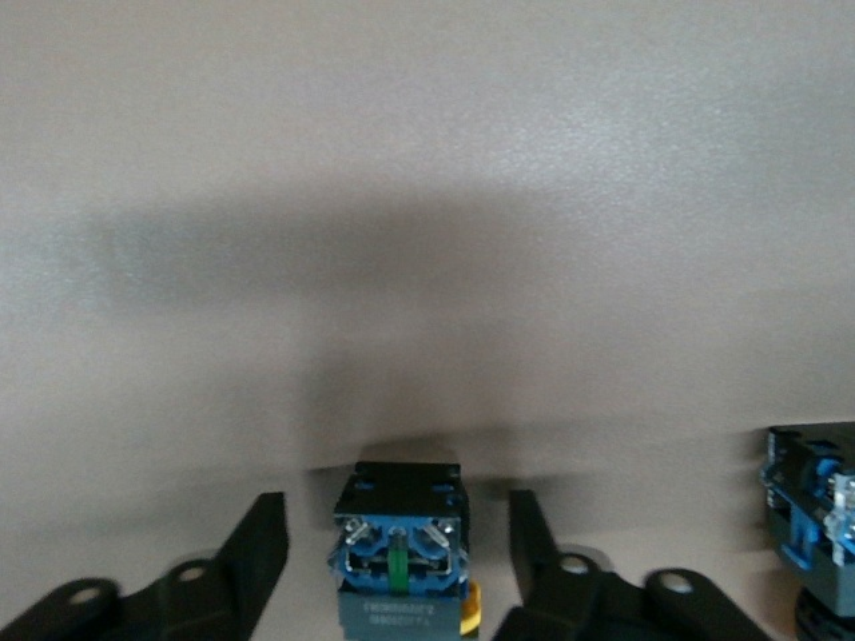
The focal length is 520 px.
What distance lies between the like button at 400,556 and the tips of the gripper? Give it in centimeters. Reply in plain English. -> Measured from the fingertips, the like button at 400,556 is 3.7 centimeters away.
